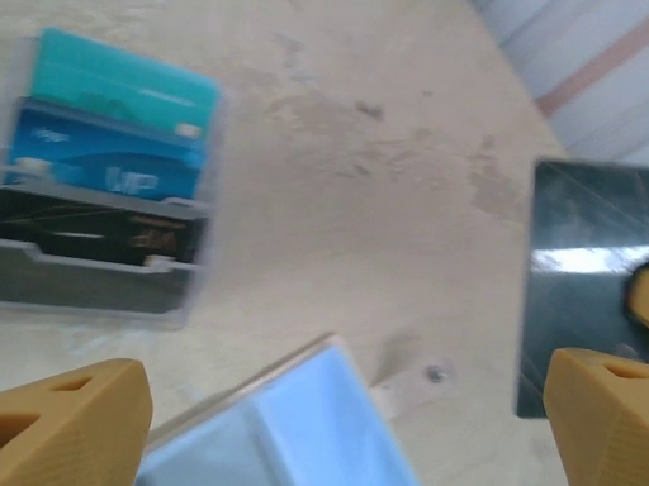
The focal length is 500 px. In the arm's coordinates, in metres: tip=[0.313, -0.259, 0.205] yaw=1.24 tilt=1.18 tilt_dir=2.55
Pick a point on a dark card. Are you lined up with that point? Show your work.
Dark card: at (591, 275)
Spot straight below the gripper: (115, 480)
Gap right in the picture: about 0.095 m
Gap up in the picture: about 0.047 m
Picture right, in the arm's axes = (cos(yaw), sin(yaw)) = (cos(1.24), sin(1.24)) = (0.325, 0.946)
Picture up, in the arm's axes = (-sin(yaw), cos(yaw)) = (-0.946, 0.325)
Move = gap right * picture right + gap up * picture up = 0.095 * (0.325, 0.946) + 0.047 * (-0.946, 0.325) = (-0.014, 0.105) m
Target = tip + move = (0.313, -0.259) + (-0.014, 0.105) = (0.299, -0.154) m
Distance to move = sqrt((-0.014)^2 + 0.105^2) = 0.106 m
Lined up (within 0.02 m)? 0.106 >= 0.02, so no
